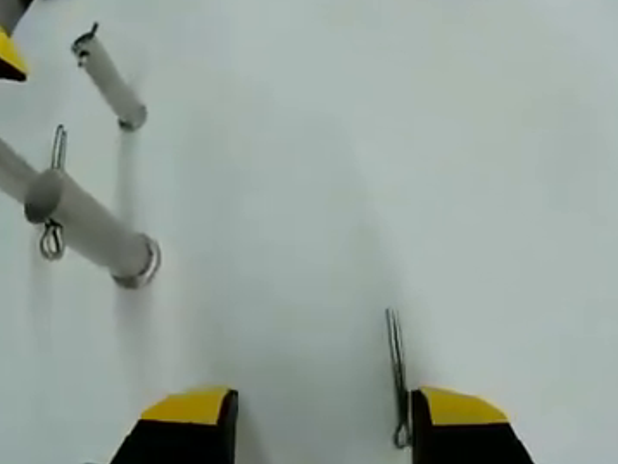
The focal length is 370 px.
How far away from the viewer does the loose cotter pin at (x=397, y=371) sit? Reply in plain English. I'd estimate 0.124 metres.
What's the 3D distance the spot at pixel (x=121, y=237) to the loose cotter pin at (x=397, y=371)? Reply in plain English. Roughly 0.115 metres in a straight line.
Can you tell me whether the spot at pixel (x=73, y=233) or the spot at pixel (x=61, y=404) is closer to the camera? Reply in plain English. The spot at pixel (x=73, y=233) is closer.
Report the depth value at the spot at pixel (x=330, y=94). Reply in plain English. It's 0.181 metres away.
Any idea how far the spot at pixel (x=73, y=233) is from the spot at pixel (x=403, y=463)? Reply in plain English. About 0.139 metres apart.
